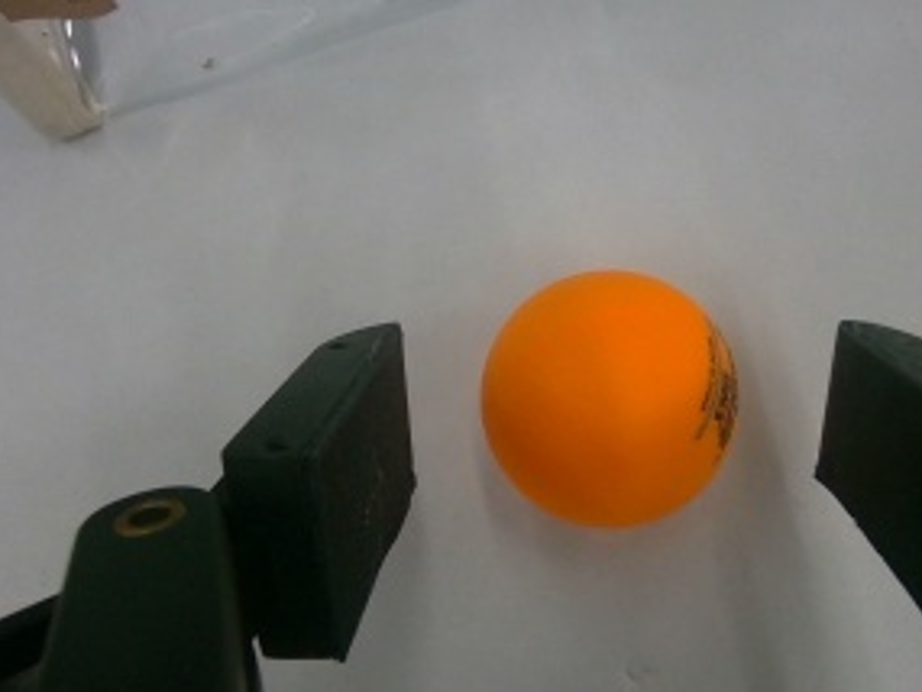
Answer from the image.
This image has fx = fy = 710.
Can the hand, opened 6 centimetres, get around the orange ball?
Yes
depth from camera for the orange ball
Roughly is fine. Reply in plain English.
Roughly 10 centimetres from the viewpoint.
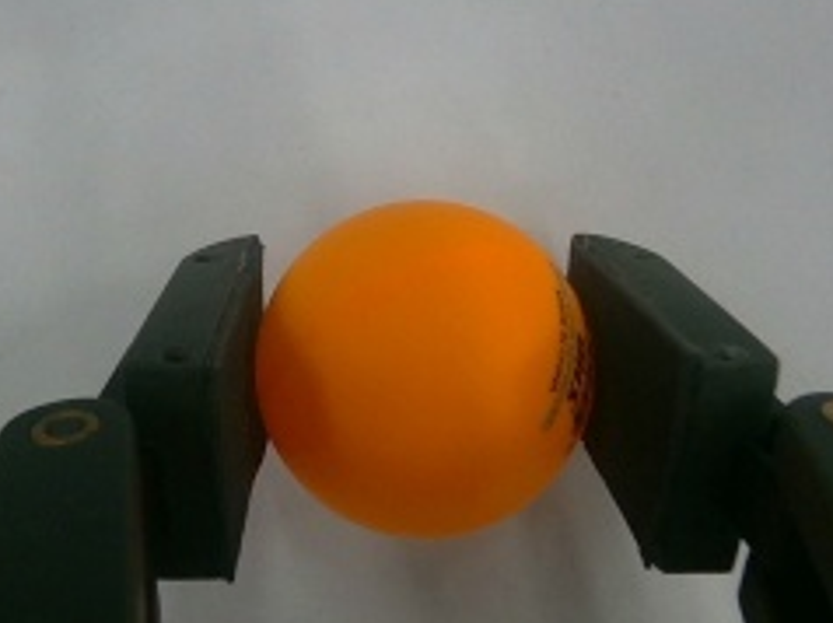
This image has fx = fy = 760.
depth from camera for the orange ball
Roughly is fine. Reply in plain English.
Roughly 8 centimetres from the viewpoint.
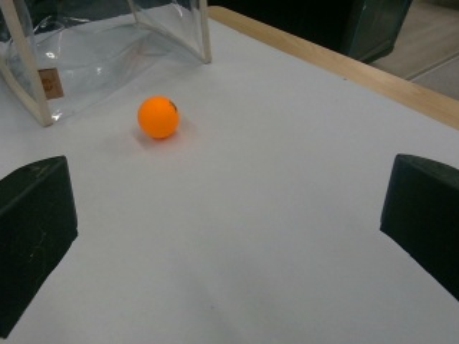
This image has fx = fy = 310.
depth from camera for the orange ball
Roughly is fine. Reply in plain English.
Roughly 29 centimetres from the viewpoint.
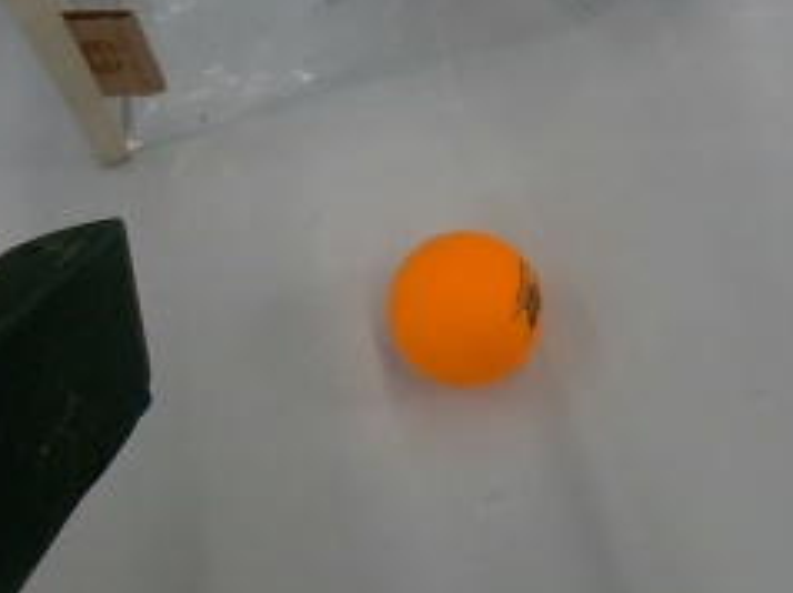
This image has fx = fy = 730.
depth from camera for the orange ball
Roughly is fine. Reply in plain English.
Roughly 17 centimetres from the viewpoint.
